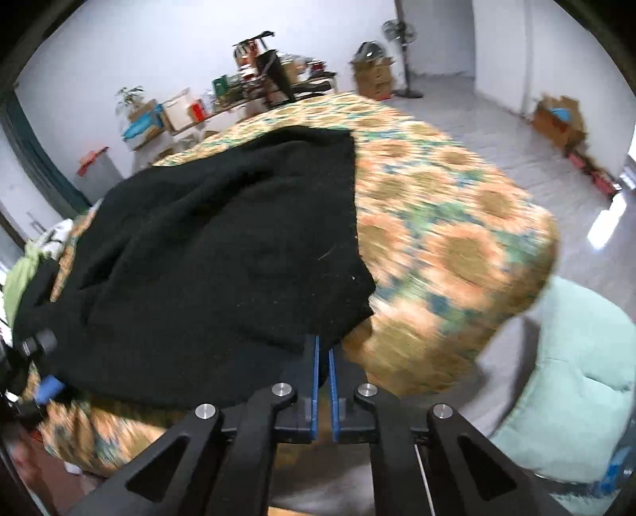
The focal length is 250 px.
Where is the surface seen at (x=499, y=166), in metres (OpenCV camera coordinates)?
(1.136, -0.701, 1.111)

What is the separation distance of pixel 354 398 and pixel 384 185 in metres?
0.21

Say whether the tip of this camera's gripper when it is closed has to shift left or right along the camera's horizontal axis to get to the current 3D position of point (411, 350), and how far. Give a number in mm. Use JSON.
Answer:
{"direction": "right", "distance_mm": 62}

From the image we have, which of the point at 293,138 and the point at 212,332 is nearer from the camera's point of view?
the point at 212,332

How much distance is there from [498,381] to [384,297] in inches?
30.11

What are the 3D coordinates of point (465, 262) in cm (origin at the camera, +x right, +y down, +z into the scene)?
(11.3, -1.1, 16.5)

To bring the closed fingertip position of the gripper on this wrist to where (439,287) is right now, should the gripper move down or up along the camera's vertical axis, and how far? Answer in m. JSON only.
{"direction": "up", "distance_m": 0.029}

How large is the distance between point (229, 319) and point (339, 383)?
4.19 inches

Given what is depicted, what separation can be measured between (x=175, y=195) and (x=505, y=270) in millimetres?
370

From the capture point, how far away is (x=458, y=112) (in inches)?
60.95

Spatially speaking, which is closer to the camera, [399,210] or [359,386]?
[359,386]

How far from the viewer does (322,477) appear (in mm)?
531

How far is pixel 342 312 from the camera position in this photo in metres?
0.15

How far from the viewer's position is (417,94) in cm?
183.9

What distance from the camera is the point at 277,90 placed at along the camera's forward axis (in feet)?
5.03

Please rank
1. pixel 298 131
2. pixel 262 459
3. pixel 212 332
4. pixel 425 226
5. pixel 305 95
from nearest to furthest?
pixel 262 459
pixel 212 332
pixel 425 226
pixel 298 131
pixel 305 95

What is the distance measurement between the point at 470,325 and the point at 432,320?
37mm

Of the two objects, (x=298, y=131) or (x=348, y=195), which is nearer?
(x=348, y=195)

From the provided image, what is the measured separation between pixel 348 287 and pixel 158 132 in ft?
7.17

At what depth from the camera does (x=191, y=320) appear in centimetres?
16.0

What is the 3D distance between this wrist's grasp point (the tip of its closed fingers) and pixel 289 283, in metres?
0.06

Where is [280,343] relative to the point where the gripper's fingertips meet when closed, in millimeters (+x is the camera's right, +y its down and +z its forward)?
(-24, 3, 12)

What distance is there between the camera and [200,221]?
221mm

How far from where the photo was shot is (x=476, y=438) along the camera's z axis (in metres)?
0.04

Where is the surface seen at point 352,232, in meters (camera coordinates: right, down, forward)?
(0.027, -0.036, 0.196)

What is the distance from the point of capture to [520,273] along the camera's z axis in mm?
154

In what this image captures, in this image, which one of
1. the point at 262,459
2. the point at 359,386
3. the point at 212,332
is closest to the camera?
the point at 262,459
